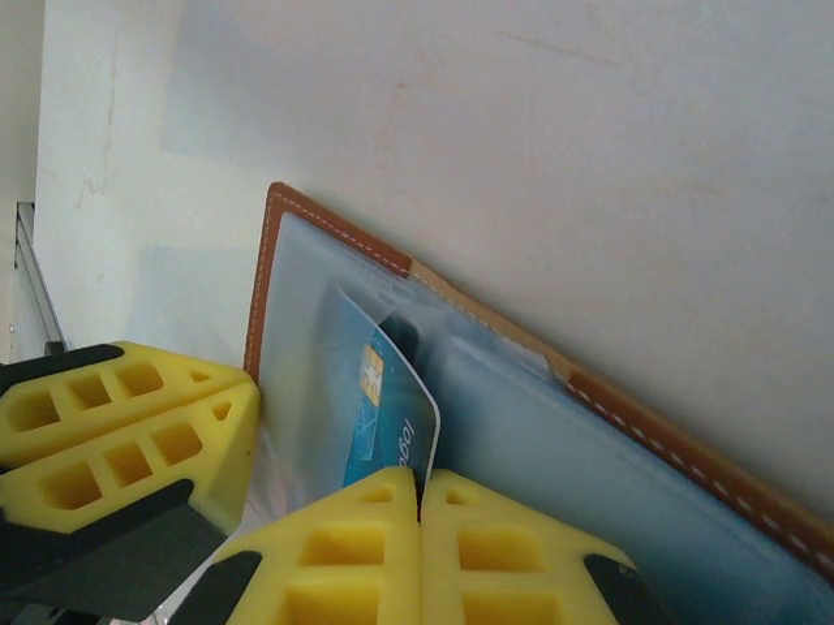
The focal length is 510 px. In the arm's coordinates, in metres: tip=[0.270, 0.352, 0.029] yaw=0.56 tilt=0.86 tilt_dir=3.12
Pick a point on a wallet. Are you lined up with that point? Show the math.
Wallet: pixel (534, 426)
Where the gripper would land if it went straight down: (459, 480)
Offset right in the picture ≈ 0.016 m
Offset up in the picture ≈ 0.015 m
Picture right, in the arm's axes = (cos(yaw), sin(yaw)) = (cos(0.56), sin(0.56)) = (0.847, 0.531)
Picture up, in the arm's axes = (-sin(yaw), cos(yaw)) = (-0.531, 0.847)
Move = offset right × picture right + offset up × picture up = 0.016 × (0.847, 0.531) + 0.015 × (-0.531, 0.847) = (0.006, 0.021) m
Goal = tip + move = (0.270, 0.352) + (0.006, 0.021) = (0.276, 0.373) m
Distance to move = √(0.006² + 0.021²) = 0.022 m
Lined up (within 0.02 m)? 0.022 ≥ 0.02, so no
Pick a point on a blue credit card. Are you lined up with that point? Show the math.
Blue credit card: pixel (398, 419)
Where the gripper would land if it went straight down: (459, 480)
Offset right in the picture ≈ -0.012 m
Offset up in the picture ≈ 0.011 m
Picture right, in the arm's axes = (cos(yaw), sin(yaw)) = (cos(0.56), sin(0.56)) = (0.847, 0.531)
Picture up, in the arm's axes = (-sin(yaw), cos(yaw)) = (-0.531, 0.847)
Move = offset right × picture right + offset up × picture up = -0.012 × (0.847, 0.531) + 0.011 × (-0.531, 0.847) = (-0.016, 0.003) m
Goal = tip + move = (0.270, 0.352) + (-0.016, 0.003) = (0.254, 0.355) m
Distance to move = √((-0.016)² + 0.003²) = 0.016 m
Lined up (within 0.02 m)? 0.016 < 0.02, so yes
